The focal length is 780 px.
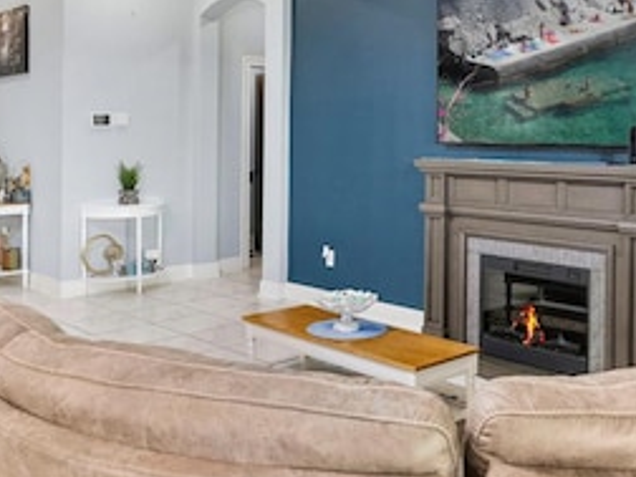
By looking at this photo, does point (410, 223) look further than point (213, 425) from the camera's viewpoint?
Yes

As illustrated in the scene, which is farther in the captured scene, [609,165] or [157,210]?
[157,210]

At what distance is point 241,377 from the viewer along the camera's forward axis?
136cm

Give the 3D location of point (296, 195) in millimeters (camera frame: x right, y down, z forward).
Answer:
(-157, -359, 6230)

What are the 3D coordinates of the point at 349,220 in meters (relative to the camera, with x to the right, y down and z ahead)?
(0.24, -0.15, 5.80)

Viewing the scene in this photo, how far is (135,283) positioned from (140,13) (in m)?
2.30

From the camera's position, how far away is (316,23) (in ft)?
19.4

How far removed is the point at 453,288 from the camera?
4.74 m

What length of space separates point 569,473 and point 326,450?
373 millimetres

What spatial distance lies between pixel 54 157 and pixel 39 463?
5.45 metres

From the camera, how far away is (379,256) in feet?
18.4

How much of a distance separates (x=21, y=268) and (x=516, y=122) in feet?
15.3

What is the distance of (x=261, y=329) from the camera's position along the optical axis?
4.00 meters

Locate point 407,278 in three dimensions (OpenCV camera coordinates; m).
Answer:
(0.62, 0.26, 5.42)

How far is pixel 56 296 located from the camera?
6577mm

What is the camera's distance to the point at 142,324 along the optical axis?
5674 mm

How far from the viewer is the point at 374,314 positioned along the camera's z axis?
5668mm

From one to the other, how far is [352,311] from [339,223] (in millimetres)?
2085

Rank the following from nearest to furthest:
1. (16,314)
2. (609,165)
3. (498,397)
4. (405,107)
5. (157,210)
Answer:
(498,397), (16,314), (609,165), (405,107), (157,210)

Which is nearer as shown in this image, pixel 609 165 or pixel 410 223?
pixel 609 165

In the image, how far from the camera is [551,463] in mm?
1241

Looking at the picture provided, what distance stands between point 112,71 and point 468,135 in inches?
128

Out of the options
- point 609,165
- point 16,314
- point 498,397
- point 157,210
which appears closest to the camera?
point 498,397
